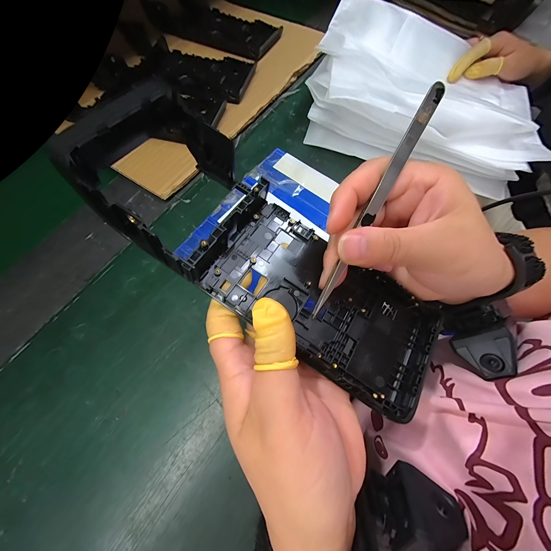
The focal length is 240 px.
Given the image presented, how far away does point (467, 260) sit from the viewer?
0.12m

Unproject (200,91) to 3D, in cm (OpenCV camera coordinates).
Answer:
(-9.9, -24.3, 31.7)

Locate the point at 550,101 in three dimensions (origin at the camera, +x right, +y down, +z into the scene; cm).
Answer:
(46.2, -29.2, 40.6)

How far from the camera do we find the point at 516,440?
130mm

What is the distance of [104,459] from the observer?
0.636 ft

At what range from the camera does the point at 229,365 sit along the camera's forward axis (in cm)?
11.8

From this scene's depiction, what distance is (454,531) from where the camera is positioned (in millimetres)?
114

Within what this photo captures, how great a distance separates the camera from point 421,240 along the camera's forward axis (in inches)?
4.63

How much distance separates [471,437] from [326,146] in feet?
1.03

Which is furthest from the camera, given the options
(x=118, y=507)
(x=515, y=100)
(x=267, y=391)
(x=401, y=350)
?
(x=515, y=100)

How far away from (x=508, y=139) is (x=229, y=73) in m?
0.37

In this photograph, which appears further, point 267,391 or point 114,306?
point 114,306

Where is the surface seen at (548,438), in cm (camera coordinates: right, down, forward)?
(14.0, 8.4, 12.4)

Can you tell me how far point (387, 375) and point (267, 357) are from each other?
8.2 cm

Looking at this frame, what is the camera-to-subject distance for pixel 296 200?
276 mm

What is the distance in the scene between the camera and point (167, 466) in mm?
193

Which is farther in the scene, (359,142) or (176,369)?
(359,142)

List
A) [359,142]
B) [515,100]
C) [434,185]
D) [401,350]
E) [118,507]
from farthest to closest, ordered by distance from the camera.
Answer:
[515,100] → [359,142] → [118,507] → [401,350] → [434,185]

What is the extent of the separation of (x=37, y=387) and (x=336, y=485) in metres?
0.26

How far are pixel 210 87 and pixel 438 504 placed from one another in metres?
0.45

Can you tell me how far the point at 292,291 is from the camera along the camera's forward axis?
0.15 meters

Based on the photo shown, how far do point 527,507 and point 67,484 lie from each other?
29.4 centimetres
